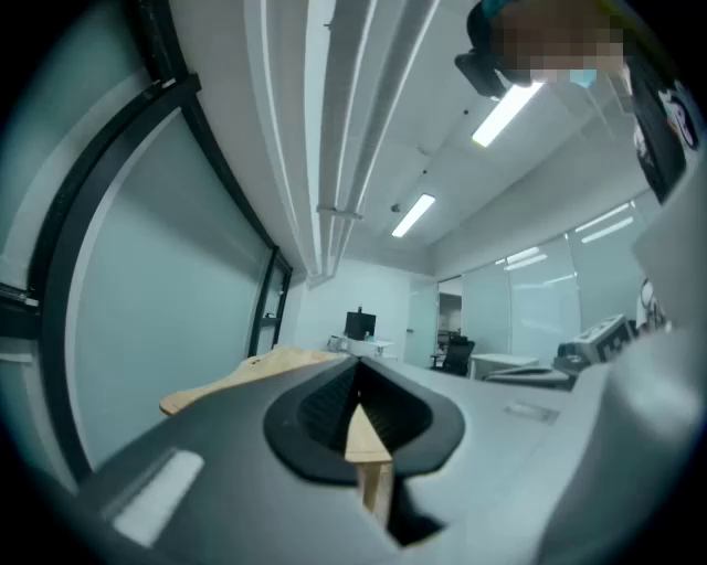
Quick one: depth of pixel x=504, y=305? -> I'd say 236 cm.
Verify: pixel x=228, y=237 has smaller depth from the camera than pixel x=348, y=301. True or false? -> True
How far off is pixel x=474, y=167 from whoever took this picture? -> That's 209 cm.
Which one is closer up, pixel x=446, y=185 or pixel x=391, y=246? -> Pixel x=446, y=185 is the nearer one.
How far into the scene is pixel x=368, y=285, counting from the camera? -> 415 cm.
